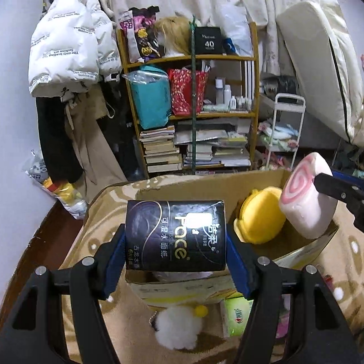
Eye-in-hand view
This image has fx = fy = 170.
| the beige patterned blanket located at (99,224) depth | 14 inches. |
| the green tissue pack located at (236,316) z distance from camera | 6 inches. |
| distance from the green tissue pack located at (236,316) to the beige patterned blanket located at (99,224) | 13 inches. |
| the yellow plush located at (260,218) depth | 9 inches. |
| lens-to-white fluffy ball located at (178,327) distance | 5 inches. |
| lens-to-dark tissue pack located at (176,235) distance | 4 inches. |
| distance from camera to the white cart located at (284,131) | 32 inches. |
